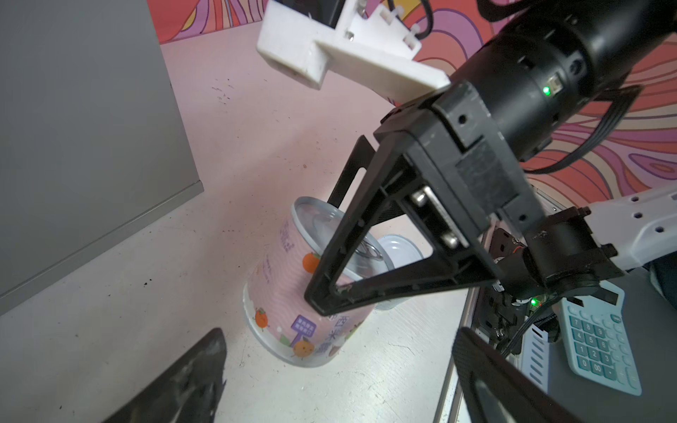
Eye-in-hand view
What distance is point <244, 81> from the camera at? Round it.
48 cm.
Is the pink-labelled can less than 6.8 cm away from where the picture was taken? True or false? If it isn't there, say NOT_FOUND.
False
